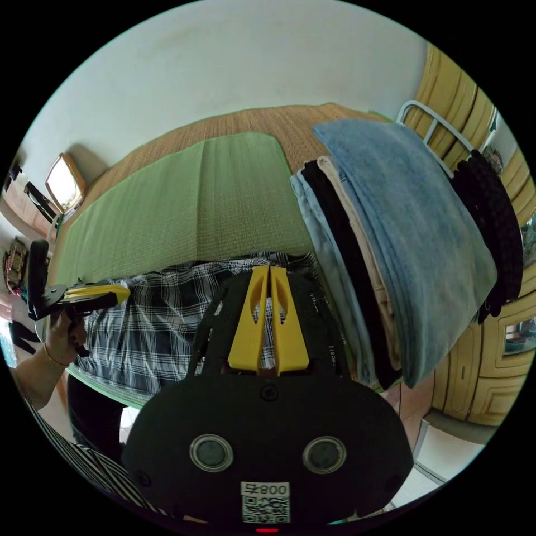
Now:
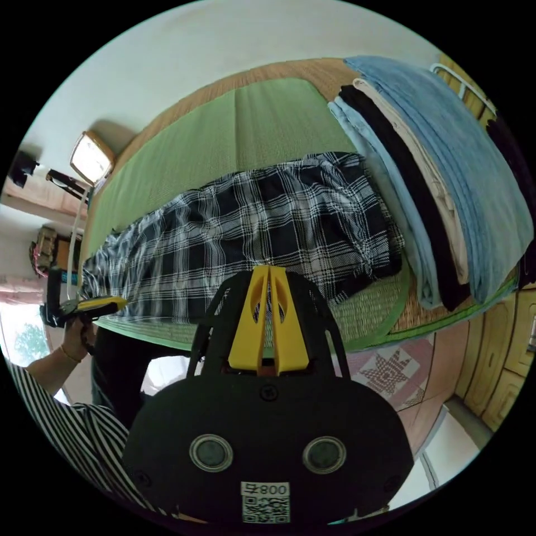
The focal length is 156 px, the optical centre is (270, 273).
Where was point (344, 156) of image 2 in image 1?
[295, 260]
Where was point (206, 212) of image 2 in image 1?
[169, 300]
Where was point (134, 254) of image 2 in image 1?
[102, 318]
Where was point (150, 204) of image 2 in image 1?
[115, 268]
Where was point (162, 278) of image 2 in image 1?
[132, 353]
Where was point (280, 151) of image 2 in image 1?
[238, 239]
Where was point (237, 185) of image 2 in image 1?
[197, 279]
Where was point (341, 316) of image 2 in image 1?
hidden
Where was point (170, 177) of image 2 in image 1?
[134, 242]
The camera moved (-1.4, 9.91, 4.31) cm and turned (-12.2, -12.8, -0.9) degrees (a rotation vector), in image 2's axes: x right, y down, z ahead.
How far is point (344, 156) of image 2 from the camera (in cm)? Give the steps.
In image 1: (295, 260)
Lens distortion: too large to triangulate
Depth ~ 17.2 cm
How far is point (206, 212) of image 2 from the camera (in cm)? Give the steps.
In image 1: (169, 300)
Lens distortion: too large to triangulate
Depth ~ 25.9 cm
